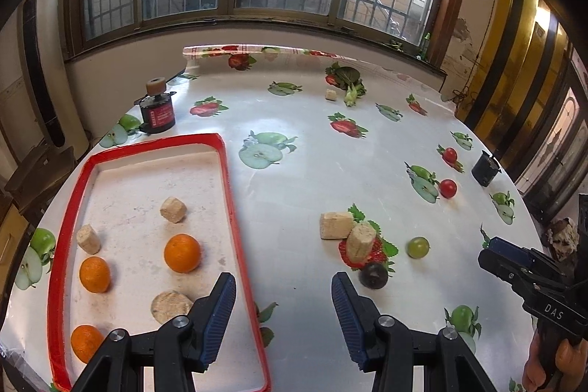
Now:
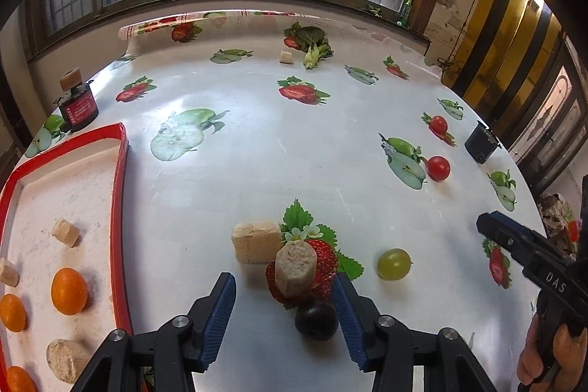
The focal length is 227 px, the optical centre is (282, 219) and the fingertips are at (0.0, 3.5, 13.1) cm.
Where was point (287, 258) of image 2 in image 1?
[358, 231]
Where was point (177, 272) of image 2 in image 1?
[278, 245]
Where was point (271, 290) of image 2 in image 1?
[342, 258]
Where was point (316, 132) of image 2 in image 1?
[361, 159]
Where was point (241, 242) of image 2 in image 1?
[329, 222]
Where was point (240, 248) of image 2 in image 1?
[327, 227]
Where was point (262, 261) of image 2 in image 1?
[339, 237]
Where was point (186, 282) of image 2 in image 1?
[286, 251]
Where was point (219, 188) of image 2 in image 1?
[301, 192]
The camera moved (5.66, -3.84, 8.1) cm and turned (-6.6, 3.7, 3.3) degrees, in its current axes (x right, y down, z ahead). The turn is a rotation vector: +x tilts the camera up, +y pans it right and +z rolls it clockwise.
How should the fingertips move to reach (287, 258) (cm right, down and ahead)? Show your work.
Same point in image 1: (358, 231)
Lens distortion: small
Without the rotation = (358, 231) rotated by (6.6, -3.7, -3.3) degrees = (342, 201)
Shift in y = 201 - 258 = -57 px
Pixels from centre = 201 - 219 = -18 px
Depth = (focal length * move down - pixels from centre * move ahead) / shift = (227 * (-3.84) - (-18) * 8.1) / (-57) = (-871.68 - (-145.8)) / (-57) = -725.88 / (-57) = 12.7 cm
Right of the camera = (x - centre x) * depth / focal length = (287 - 282) * 12.7 / 227 = 0.3 cm
Down from the camera = (y - centre y) * depth / focal length = (258 - 219) * 12.7 / 227 = 2.2 cm
From the fingertips = (right, down, depth) - fingertips = (0.3, 2.2, 12.7) - (0.0, 3.5, 13.1) = (0.3, -1.3, -0.4) cm
Between the fingers? maybe
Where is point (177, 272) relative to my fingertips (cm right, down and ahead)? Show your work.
Same point in image 1: (278, 245)
Lens distortion: too large to triangulate
Depth ≈ 14.8 cm
Right of the camera ≈ -7.6 cm
Down from the camera ≈ 3.8 cm
From the fingertips = (right, down, depth) - fingertips = (-7.6, 3.8, 14.8) - (0.0, 3.5, 13.1) = (-7.6, 0.3, 1.7) cm
Between the fingers? no
